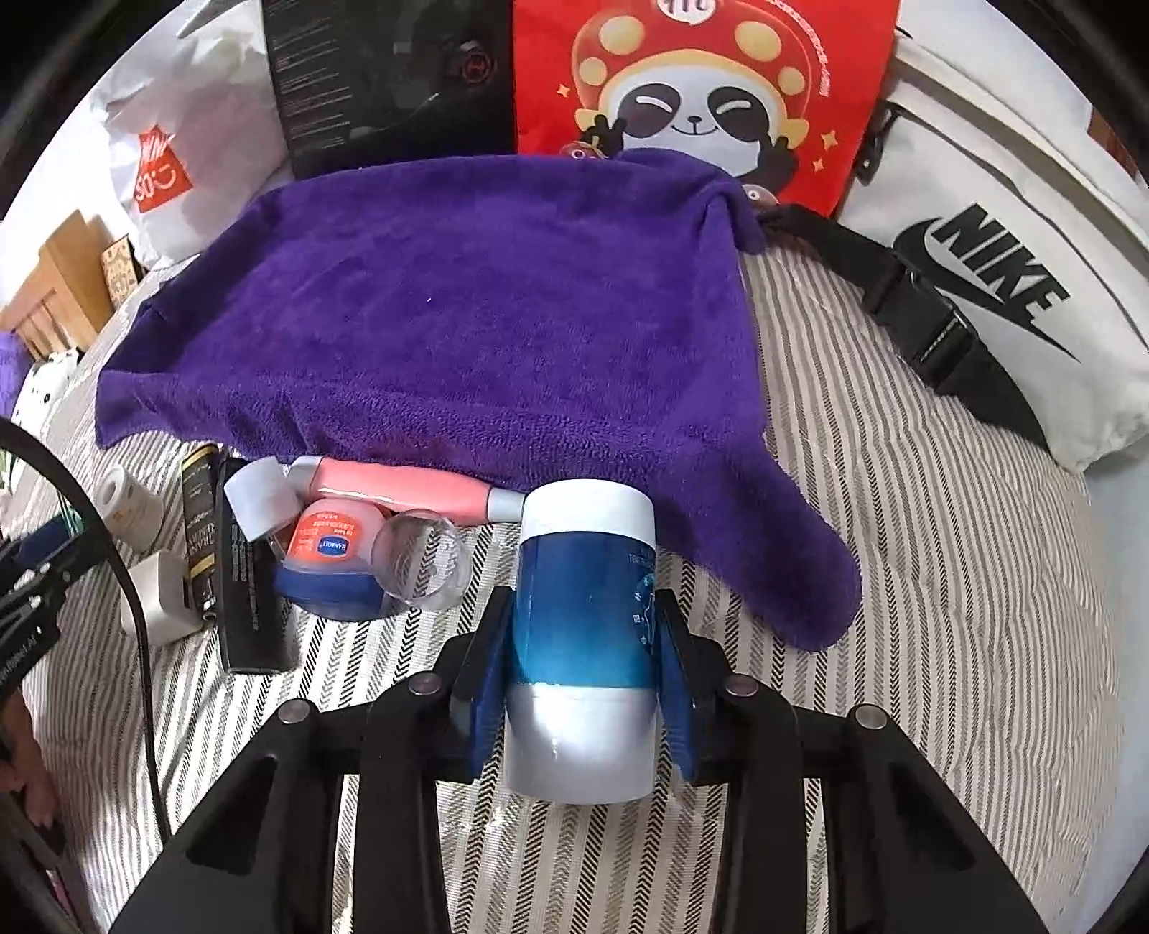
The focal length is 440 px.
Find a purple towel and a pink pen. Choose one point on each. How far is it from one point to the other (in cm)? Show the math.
Purple towel: pixel (520, 322), depth ≈ 17.9 cm
Pink pen: pixel (468, 501), depth ≈ 13.0 cm
Offset across the image ≈ 7.5 cm
Depth offset = 17.9 − 13.0 = 4.9 cm
Distance = √(offset across the image² + depth offset²) = √(7.5² + 4.9²) = 9.0 cm
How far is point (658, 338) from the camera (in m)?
0.177
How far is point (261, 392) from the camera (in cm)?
11.6
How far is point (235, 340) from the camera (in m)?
0.179
